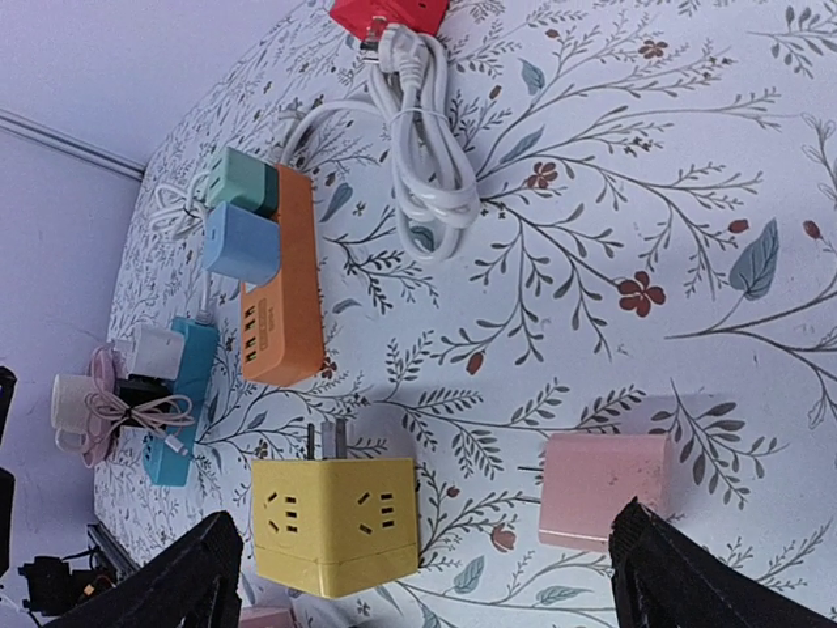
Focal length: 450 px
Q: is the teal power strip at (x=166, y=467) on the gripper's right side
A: No
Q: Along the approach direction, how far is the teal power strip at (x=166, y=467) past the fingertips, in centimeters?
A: Around 19.0cm
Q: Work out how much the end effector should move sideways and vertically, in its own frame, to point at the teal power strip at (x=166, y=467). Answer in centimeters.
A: 23.1cm to the left, 18.7cm down
